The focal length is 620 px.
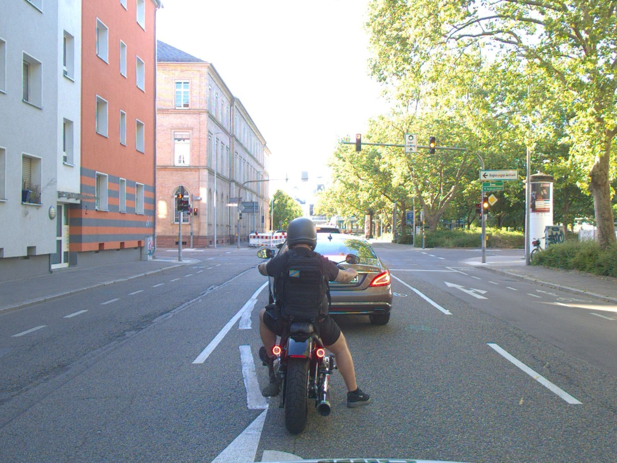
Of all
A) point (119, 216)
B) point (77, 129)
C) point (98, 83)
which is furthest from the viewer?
point (119, 216)

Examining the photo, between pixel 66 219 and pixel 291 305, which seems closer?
pixel 291 305

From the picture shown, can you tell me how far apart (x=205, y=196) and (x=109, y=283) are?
101 feet

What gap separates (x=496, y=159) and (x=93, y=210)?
35.0 m

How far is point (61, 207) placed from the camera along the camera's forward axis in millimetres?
21526

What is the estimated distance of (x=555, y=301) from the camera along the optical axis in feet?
46.6

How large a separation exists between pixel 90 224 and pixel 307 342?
1990cm

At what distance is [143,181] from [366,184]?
46863 millimetres

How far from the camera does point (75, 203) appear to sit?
21671 millimetres

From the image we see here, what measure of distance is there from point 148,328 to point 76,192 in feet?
43.3

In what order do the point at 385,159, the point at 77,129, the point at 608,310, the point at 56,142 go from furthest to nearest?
the point at 385,159
the point at 77,129
the point at 56,142
the point at 608,310

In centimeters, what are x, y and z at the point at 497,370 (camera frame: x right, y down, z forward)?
(210, 148, 686)

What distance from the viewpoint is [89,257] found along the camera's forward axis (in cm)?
2324

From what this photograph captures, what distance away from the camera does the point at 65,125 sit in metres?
21.5

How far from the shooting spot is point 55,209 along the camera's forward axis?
19807 mm

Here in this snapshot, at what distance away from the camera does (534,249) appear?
88.3 feet

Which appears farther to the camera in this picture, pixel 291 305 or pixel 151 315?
pixel 151 315

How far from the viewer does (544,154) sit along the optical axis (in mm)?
55267

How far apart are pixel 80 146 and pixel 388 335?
16.4 metres

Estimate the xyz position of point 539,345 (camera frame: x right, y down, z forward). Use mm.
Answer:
(3188, 1495, 8493)

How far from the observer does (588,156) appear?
842 inches

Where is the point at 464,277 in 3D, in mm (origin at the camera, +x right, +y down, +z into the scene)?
(5312, 1485, 21033)
